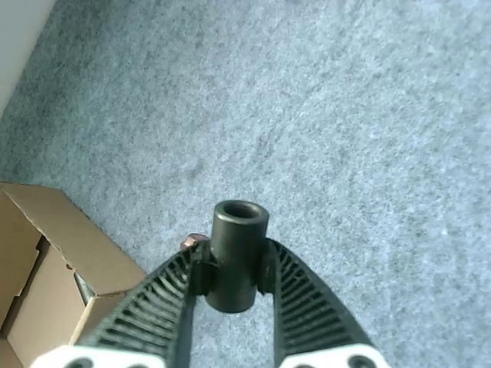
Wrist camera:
### Estimate the smooth black tubular sleeve @ 238,243's real width, not how big it looks in the image. I need it in inches.
0.6

### The smooth black tubular sleeve @ 238,243, length end to end, in inches?
1.5

### Is the box @ 65,275 farther from the camera than the smooth black tubular sleeve @ 238,243, or is it the other way around?
box

